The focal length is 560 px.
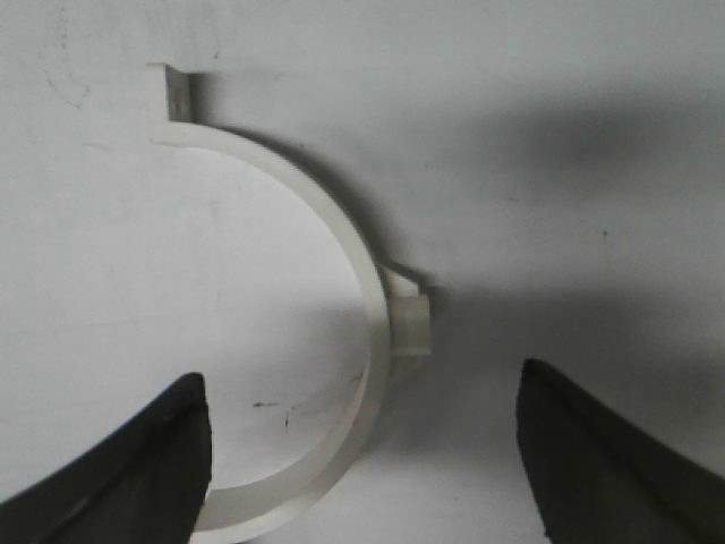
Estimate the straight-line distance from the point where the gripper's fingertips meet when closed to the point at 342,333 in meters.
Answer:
0.063

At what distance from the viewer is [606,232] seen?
0.571 feet

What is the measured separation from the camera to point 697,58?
168mm

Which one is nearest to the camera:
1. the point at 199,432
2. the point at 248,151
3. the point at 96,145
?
the point at 199,432

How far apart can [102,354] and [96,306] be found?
1.6 cm

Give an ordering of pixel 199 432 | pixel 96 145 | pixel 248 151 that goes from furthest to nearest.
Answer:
pixel 96 145, pixel 248 151, pixel 199 432

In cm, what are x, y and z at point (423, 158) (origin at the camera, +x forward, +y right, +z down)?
(17.2, 2.0, -3.1)

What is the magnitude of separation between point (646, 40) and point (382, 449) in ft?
0.493

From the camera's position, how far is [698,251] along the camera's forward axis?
174 mm

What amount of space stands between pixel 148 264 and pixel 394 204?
0.080 metres

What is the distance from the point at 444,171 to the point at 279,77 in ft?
0.190

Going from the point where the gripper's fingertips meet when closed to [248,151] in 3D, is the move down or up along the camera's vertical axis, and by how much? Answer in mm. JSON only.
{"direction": "up", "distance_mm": 61}

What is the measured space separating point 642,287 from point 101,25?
0.184 meters

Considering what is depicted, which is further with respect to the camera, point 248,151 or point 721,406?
point 721,406

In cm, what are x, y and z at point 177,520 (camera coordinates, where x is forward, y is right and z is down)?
(9.5, -3.1, 4.4)

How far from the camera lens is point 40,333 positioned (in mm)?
180

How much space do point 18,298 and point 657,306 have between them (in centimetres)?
20.2

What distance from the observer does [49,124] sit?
172 millimetres

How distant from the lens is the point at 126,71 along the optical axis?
17.0 cm

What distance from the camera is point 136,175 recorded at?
17.4 cm

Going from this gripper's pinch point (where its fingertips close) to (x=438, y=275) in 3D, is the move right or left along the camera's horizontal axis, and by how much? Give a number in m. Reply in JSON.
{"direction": "right", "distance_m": 0.022}

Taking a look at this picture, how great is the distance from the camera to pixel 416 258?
17.6cm

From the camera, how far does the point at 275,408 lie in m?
0.182

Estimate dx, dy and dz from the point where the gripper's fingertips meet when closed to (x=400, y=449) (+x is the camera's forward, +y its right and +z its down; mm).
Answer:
(67, 11, 30)

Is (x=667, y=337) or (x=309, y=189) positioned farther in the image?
(x=667, y=337)

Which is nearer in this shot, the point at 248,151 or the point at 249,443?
the point at 248,151

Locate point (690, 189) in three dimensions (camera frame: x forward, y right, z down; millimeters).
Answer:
(172, 101, -21)
